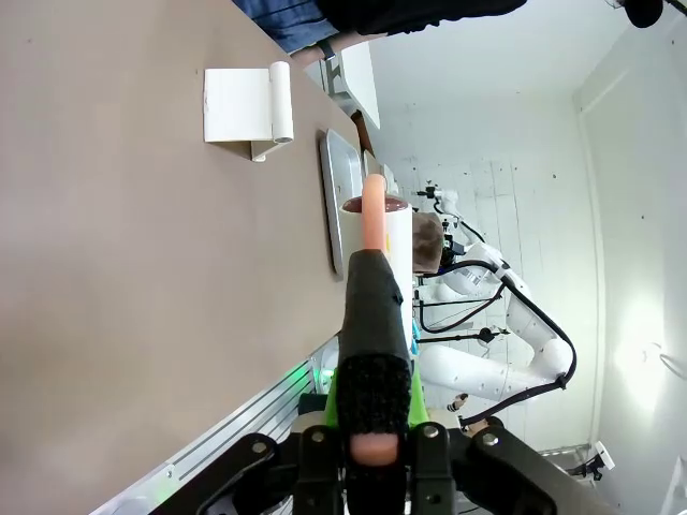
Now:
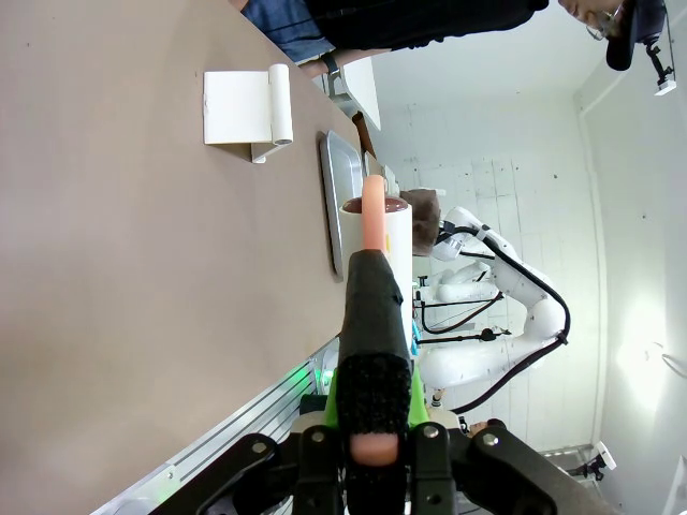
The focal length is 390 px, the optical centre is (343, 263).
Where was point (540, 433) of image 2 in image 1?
[538, 434]
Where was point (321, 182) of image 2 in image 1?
[321, 181]
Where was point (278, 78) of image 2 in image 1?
[279, 76]
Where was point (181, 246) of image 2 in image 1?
[181, 244]
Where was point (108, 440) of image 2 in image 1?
[107, 440]
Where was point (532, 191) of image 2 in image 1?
[531, 191]
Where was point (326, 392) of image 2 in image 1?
[325, 391]
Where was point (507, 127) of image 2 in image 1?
[506, 126]
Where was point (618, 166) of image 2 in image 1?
[617, 167]
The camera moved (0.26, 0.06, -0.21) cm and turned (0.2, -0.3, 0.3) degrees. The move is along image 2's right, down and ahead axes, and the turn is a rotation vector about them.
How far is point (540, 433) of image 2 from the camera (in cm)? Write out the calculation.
In image 1: (538, 434)
Lens distortion: too large to triangulate
Estimated depth ≈ 347.5 cm
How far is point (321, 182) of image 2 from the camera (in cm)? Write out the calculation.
In image 1: (321, 181)
Lens distortion: small
Corrected for the turn = (321, 181) rotated by (-0.2, 0.3, -0.3) degrees = (323, 183)
Shift in x = 323 - 321 = 2 px, too small to triangulate
Estimated depth ≈ 85.8 cm
